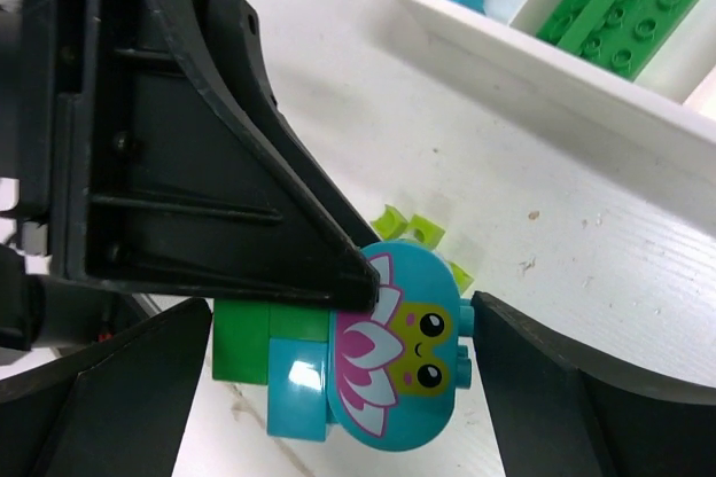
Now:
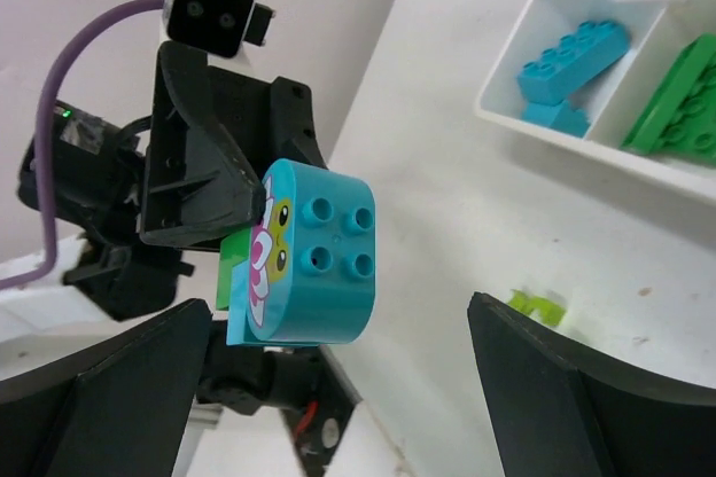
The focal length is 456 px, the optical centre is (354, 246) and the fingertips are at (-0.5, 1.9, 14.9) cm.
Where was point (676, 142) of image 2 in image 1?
[592, 54]
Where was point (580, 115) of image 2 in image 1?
[481, 0]
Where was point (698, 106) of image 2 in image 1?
[619, 15]
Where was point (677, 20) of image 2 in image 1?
out of view
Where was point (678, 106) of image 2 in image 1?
[606, 10]
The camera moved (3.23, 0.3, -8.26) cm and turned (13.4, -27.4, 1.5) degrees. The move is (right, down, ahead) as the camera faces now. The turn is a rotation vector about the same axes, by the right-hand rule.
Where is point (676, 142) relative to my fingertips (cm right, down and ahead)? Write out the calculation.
In image 1: (592, 54)
Lens distortion: small
Corrected for the turn = (592, 54) rotated by (-13.4, 27.4, -1.5) degrees = (945, 98)
Parallax in x = 945 − 676 = 269 px
Pixels from centre = 945 − 354 = 591 px
Depth = (focal length × move right − pixels from centre × move ahead) ÷ parallax = (456 × 3.23 − 591 × (-8.26)) ÷ 269 = (1472.88 − (-4881.66)) ÷ 269 = 6354.54 ÷ 269 = 23.6 cm
Right of the camera ≈ 17.0 cm
Down from the camera ≈ -5.5 cm
Offset = (right, down, depth) − fingertips = (17.0, -5.5, 23.6) − (-0.5, 1.9, 14.9) = (17.5, -7.4, 8.7) cm
Would closing now pinch that exact spot? no
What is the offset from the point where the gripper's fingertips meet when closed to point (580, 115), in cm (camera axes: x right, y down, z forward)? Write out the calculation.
In image 1: (481, 0)
Lens distortion: small
Corrected for the turn = (481, 0) rotated by (-13.4, 27.4, -1.5) degrees = (737, 71)
Parallax in x = 737 − 580 = 157 px
Pixels from centre = 737 − 354 = 383 px
Depth = (focal length × move right − pixels from centre × move ahead) ÷ parallax = (456 × 3.23 − 383 × (-8.26)) ÷ 157 = (1472.88 − (-3163.58)) ÷ 157 = 4636.46 ÷ 157 = 29.5 cm
Right of the camera ≈ 14.8 cm
Down from the camera ≈ -8.6 cm
Offset = (right, down, depth) − fingertips = (14.8, -8.6, 29.5) − (-0.5, 1.9, 14.9) = (15.3, -10.5, 14.6) cm
Would closing now pinch that exact spot? no
